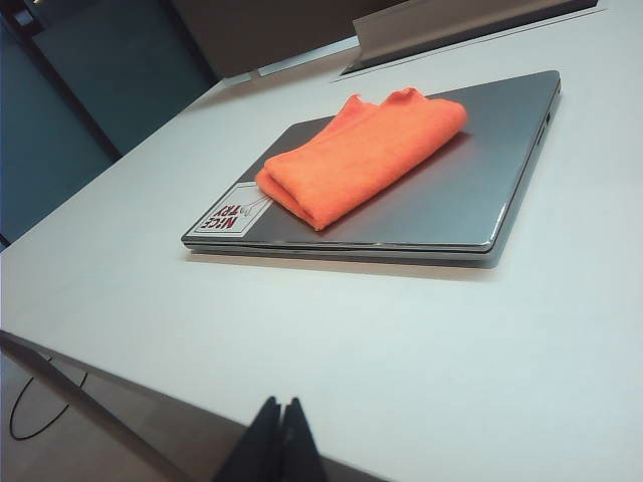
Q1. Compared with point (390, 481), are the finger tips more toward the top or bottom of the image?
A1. top

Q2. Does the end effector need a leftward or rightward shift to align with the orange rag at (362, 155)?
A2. right

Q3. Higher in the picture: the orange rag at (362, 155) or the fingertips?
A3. the orange rag at (362, 155)

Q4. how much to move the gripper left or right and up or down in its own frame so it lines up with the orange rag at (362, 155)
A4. 3.3 centimeters to the right, 6.2 centimeters down

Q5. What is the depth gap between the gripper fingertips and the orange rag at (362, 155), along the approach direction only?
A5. roughly 31.3 centimeters

